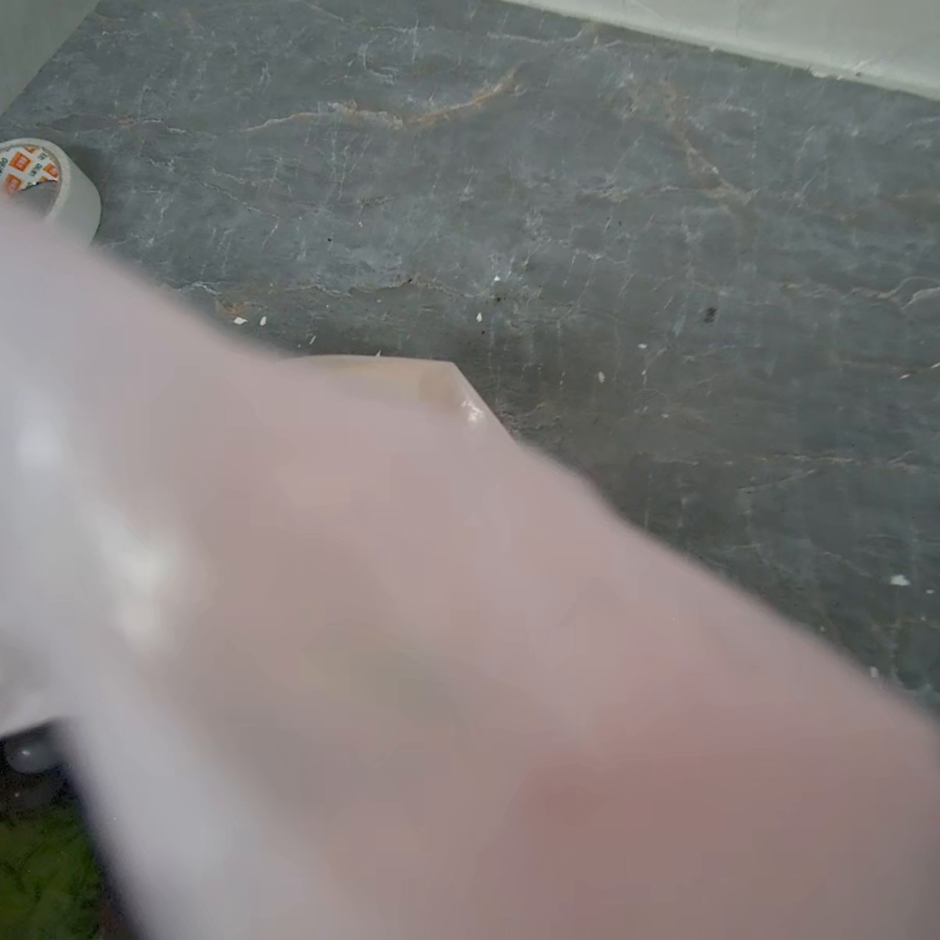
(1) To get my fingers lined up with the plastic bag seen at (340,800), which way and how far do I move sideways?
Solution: Roughly 3.5cm left.
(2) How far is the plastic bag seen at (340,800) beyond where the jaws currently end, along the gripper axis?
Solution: Roughly 1.8cm.
